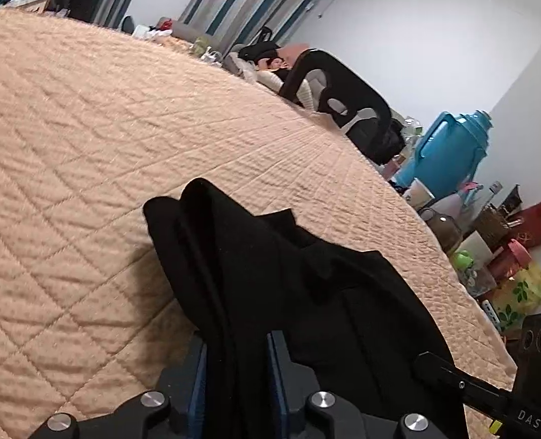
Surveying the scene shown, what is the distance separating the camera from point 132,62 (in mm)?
393

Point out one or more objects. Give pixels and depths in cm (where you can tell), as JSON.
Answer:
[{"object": "peach quilted cover", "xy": [13, 173], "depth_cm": 14.6}, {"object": "blue thermos jug", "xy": [448, 148], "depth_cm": 76.2}, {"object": "black pants", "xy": [291, 294]}]

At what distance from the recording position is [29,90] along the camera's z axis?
210 mm

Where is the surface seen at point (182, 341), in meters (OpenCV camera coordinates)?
(-0.045, 0.063, 0.147)

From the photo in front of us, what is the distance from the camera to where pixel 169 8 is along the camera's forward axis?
3322mm

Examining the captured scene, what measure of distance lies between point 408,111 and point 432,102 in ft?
0.853

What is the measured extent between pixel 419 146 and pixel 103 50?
80.3 cm

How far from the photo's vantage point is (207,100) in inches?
16.75

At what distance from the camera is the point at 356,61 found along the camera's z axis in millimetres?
3169

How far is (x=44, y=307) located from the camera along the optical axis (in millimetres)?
111

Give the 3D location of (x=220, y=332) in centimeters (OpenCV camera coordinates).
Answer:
(-2.1, 4.8, 12.4)

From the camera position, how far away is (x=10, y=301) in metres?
0.100

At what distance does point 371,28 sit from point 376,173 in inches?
132.72

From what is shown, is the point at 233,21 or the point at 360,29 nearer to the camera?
the point at 360,29

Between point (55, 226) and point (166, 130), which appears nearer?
point (55, 226)

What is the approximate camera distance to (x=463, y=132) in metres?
0.732

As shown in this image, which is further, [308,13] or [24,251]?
[308,13]

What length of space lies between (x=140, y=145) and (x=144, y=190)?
61 mm
